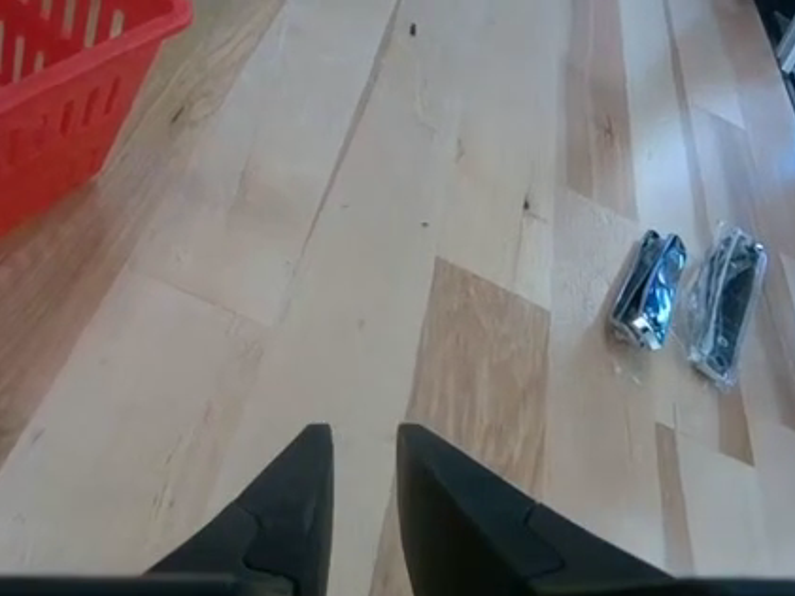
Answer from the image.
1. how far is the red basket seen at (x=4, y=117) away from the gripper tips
87mm
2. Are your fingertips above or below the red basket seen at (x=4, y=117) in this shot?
below
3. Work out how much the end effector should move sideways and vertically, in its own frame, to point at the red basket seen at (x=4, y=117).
left by 65mm, up by 56mm
